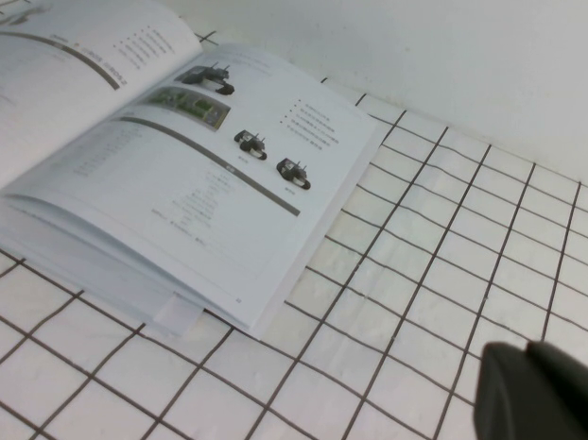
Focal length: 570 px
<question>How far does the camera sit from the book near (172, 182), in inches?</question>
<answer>16.5 inches.</answer>
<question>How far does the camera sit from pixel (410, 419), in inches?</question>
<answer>14.1 inches.</answer>
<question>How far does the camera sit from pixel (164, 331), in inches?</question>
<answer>14.4 inches.</answer>
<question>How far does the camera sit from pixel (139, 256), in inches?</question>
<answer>14.9 inches.</answer>
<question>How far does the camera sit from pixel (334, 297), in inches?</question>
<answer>16.4 inches.</answer>
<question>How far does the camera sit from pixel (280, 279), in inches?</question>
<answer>16.1 inches.</answer>
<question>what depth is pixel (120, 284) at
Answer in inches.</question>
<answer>14.9 inches.</answer>
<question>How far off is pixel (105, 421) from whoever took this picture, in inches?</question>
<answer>12.5 inches.</answer>
